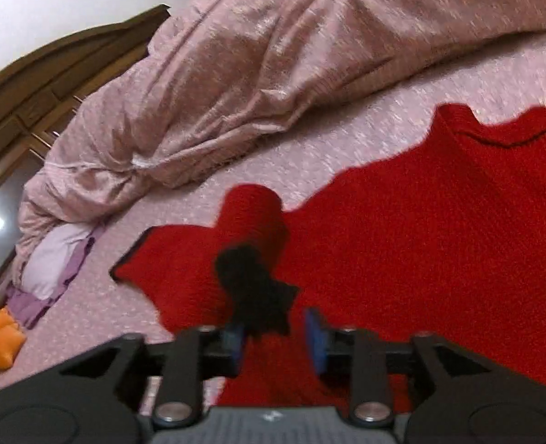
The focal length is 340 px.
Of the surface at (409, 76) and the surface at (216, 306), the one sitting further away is the surface at (409, 76).
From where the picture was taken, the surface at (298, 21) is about 40.3 cm away.
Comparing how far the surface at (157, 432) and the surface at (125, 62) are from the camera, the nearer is the surface at (157, 432).
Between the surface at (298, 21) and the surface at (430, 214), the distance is 32.9 cm.
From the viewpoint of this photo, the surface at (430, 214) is 22.9 cm away.
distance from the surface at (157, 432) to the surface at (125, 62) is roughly 176.7 cm
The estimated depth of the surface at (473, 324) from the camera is 15.7 cm.
